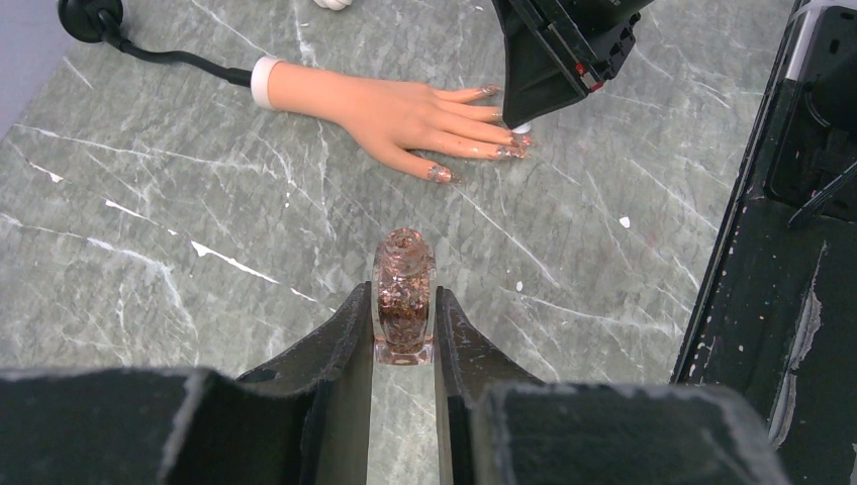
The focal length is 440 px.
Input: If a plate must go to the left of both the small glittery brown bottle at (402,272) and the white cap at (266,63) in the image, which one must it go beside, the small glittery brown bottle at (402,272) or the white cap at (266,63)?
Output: the white cap
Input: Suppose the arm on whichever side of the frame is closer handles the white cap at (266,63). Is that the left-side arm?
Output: yes
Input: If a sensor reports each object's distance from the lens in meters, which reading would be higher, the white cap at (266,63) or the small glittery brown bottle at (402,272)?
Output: the white cap
